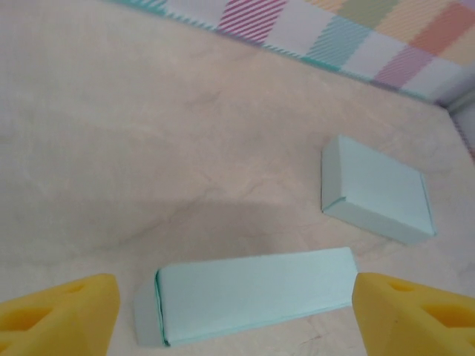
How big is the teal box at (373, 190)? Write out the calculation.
Actual size ~ 15.9 cm
Opposite edges: (322, 170), (431, 213)
Apparent size = sqrt((431 - 322)**2 + (213 - 170)**2) = 117 px
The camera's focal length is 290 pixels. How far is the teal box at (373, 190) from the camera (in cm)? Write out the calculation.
Depth = focal length * actual size / apparent size = 290 * 15.9 / 117 = 39.4 cm
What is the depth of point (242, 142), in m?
0.374
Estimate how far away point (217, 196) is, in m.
0.322
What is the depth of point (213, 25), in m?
0.475
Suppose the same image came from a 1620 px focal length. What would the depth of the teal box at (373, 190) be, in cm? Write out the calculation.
Depth = focal length * actual size / apparent size = 1620 * 15.9 / 117 = 220.2 cm
